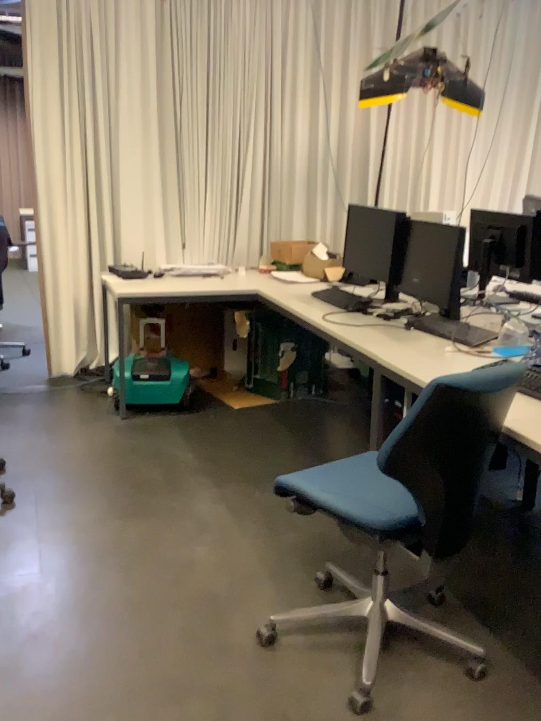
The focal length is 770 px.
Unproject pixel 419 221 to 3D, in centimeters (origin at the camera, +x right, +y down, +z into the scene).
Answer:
(73, -68, 375)

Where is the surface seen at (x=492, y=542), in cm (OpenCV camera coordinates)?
(88, 72, 305)

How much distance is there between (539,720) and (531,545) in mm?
1016

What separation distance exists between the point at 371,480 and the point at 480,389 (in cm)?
63

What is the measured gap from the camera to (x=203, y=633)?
2.43m

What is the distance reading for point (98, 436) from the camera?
4.09m

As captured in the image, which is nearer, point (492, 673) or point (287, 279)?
point (492, 673)

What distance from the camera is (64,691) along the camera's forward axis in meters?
2.16

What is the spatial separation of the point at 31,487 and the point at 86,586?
895 mm

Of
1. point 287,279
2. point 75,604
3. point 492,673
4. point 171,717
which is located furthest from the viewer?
point 287,279

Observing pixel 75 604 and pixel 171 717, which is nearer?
pixel 171 717

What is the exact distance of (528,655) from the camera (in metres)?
2.35

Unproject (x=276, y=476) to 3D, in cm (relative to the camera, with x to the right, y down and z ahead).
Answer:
(2, 44, 291)

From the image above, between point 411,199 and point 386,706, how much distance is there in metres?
3.53

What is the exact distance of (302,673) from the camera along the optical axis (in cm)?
226

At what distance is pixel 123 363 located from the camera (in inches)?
180

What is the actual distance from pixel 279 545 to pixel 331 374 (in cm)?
189

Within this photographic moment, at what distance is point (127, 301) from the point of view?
4.74m

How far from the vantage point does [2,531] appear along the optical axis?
3045 millimetres

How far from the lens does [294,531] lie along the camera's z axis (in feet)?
10.3

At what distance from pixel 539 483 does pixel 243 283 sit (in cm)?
201

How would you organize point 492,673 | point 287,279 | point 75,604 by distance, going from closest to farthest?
point 492,673, point 75,604, point 287,279
